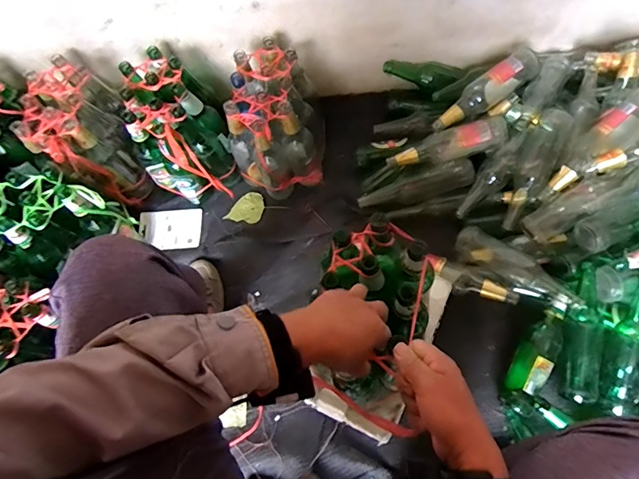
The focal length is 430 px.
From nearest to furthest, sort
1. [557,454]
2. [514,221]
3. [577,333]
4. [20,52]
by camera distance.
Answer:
[557,454]
[577,333]
[514,221]
[20,52]

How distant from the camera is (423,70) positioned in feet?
3.326

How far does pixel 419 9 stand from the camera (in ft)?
3.010

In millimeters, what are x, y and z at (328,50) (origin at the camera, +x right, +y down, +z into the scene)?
(24, -452, 1031)

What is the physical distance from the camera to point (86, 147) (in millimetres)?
950

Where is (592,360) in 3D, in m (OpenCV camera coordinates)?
(0.507, 0.225, 0.772)

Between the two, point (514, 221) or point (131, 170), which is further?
point (131, 170)

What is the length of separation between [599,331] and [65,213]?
3.439ft

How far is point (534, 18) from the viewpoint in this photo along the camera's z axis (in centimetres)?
92.7

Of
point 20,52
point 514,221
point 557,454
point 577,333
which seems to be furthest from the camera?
point 20,52

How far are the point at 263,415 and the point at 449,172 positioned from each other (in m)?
0.652

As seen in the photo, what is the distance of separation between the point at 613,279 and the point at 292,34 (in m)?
0.852

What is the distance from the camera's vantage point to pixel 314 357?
44.3 centimetres

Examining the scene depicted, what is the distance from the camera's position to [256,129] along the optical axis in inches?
34.57

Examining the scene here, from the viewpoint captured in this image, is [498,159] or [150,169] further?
[150,169]

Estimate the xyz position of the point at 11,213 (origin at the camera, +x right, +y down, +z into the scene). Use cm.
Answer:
(-58.3, -4.9, 85.6)

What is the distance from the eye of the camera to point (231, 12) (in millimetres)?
939

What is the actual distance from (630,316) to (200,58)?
106.5 centimetres

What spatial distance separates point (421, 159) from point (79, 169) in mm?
749

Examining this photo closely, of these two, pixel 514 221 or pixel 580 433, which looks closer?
pixel 580 433

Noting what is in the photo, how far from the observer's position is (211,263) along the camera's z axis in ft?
3.382

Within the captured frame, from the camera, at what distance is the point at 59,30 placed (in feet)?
3.190

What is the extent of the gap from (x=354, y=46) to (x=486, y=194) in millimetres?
462
